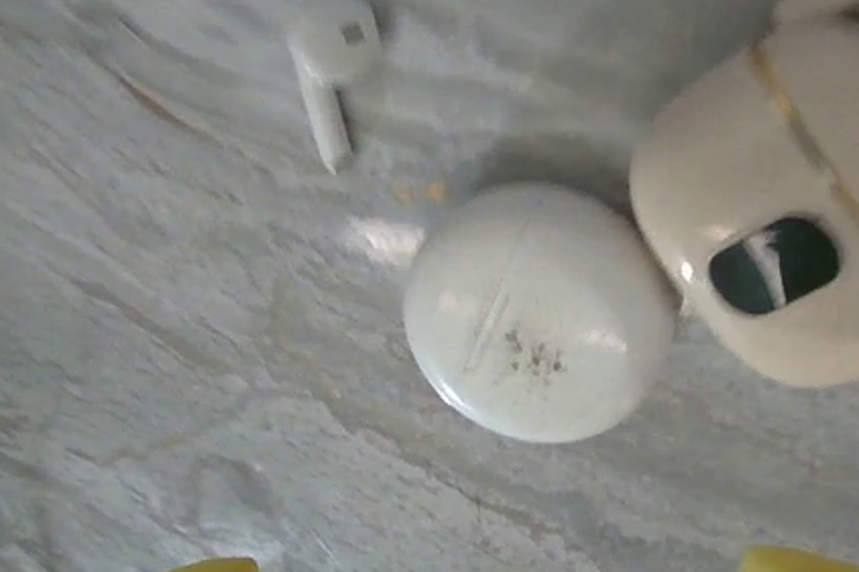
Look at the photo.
To place the tan case at (825, 210) at the white disc, the robot would have to move it horizontally to the left in the image.
The tan case at (825, 210) is the target; the vertical direction the white disc needs to travel in the image is up.
